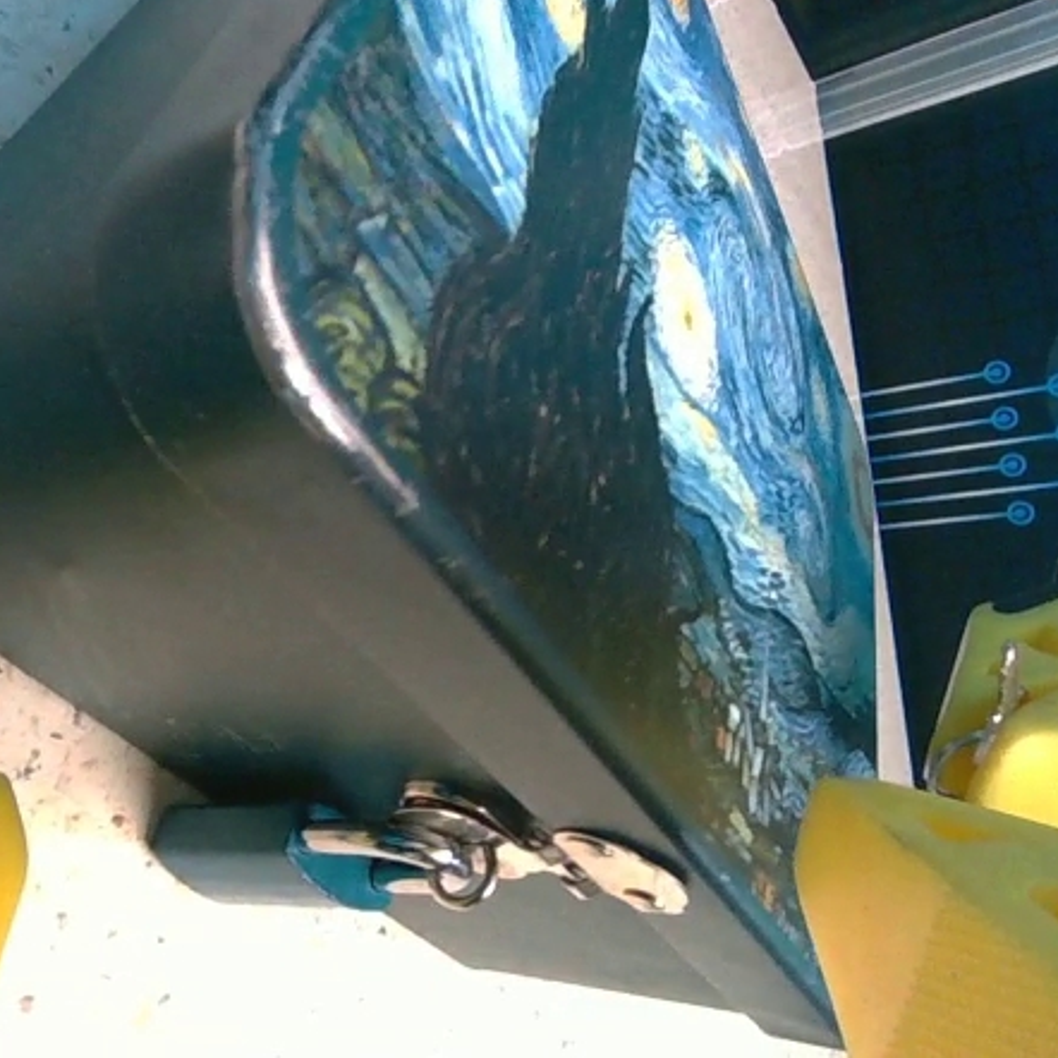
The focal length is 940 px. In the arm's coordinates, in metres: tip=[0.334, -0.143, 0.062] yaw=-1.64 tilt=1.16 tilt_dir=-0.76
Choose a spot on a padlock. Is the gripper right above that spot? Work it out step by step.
Padlock: at (257, 850)
Where the gripper would land: (78, 810)
Offset right in the picture ≈ 0.013 m
Offset up in the picture ≈ -0.005 m
Picture right, in the arm's axes = (cos(yaw), sin(yaw)) = (cos(-1.64), sin(-1.64)) = (-0.069, -0.998)
Picture up, in the arm's axes = (-sin(yaw), cos(yaw)) = (0.998, -0.069)
Move = offset right * picture right + offset up * picture up = 0.013 * (-0.069, -0.998) + (-0.005) * (0.998, -0.069) = (-0.006, -0.013) m
Target = tip + move = (0.334, -0.143) + (-0.006, -0.013) = (0.328, -0.156) m
Length of the move = sqrt((-0.006)^2 + (-0.013)^2) = 0.014 m
Lined up (within 0.02 m)? 0.014 < 0.02, so yes
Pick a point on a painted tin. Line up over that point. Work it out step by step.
Painted tin: at (587, 388)
Where the gripper would land: (78, 810)
Offset right in the picture ≈ -0.004 m
Offset up in the picture ≈ 0.040 m
Picture right, in the arm's axes = (cos(yaw), sin(yaw)) = (cos(-1.64), sin(-1.64)) = (-0.069, -0.998)
Picture up, in the arm's axes = (-sin(yaw), cos(yaw)) = (0.998, -0.069)
Move = offset right * picture right + offset up * picture up = -0.004 * (-0.069, -0.998) + 0.040 * (0.998, -0.069) = (0.040, 0.001) m
Target = tip + move = (0.334, -0.143) + (0.040, 0.001) = (0.374, -0.142) m
Length of the move = sqrt(0.040^2 + 0.001^2) = 0.040 m
Lined up already (within 0.02 m)? 0.040 >= 0.02, so no
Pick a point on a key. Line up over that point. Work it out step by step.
Key: at (1004, 680)
Where the gripper would land: (78, 810)
Offset right in the picture ≈ 0.092 m
Offset up in the picture ≈ 0.019 m
Picture right, in the arm's axes = (cos(yaw), sin(yaw)) = (cos(-1.64), sin(-1.64)) = (-0.069, -0.998)
Picture up, in the arm's axes = (-sin(yaw), cos(yaw)) = (0.998, -0.069)
Move = offset right * picture right + offset up * picture up = 0.092 * (-0.069, -0.998) + 0.019 * (0.998, -0.069) = (0.013, -0.093) m
Target = tip + move = (0.334, -0.143) + (0.013, -0.093) = (0.347, -0.236) m
Length of the move = sqrt(0.013^2 + (-0.093)^2) = 0.094 m
Lined up already (within 0.02 m)? 0.094 >= 0.02, so no
